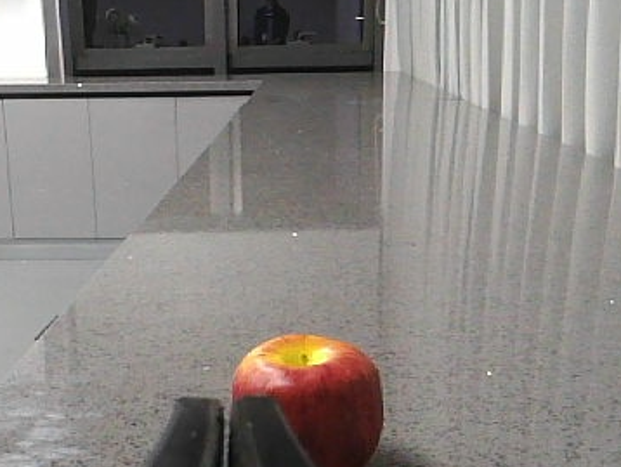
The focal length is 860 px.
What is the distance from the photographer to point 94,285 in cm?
72.8

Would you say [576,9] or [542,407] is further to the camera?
[576,9]

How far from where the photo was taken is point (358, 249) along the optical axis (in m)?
0.853

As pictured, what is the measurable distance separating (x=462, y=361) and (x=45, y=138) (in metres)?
3.557

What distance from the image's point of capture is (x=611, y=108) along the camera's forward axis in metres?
1.383

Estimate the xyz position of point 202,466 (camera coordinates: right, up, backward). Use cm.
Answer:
(-1.3, -2.8, -10.0)

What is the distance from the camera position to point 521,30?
1.848 metres

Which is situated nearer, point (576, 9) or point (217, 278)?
point (217, 278)

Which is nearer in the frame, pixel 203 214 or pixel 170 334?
pixel 170 334

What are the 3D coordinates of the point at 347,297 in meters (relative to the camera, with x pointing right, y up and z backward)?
(0.030, -0.052, -0.695)

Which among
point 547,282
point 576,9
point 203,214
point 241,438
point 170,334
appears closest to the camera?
point 241,438

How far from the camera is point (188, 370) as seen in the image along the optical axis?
53.8 centimetres

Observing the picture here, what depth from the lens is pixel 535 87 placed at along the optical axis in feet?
5.892

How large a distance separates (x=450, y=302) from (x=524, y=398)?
0.181 metres

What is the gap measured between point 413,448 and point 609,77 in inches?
42.49

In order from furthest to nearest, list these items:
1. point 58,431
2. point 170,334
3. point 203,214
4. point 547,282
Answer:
1. point 203,214
2. point 547,282
3. point 170,334
4. point 58,431

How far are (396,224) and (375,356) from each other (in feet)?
1.320

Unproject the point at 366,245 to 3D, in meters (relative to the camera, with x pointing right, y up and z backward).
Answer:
(0.055, -0.012, -0.861)

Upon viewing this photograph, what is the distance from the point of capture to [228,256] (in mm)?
826

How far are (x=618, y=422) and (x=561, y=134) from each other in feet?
4.004

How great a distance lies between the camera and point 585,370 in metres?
0.546

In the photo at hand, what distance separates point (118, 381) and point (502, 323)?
28.0cm

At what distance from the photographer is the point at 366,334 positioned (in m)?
0.608
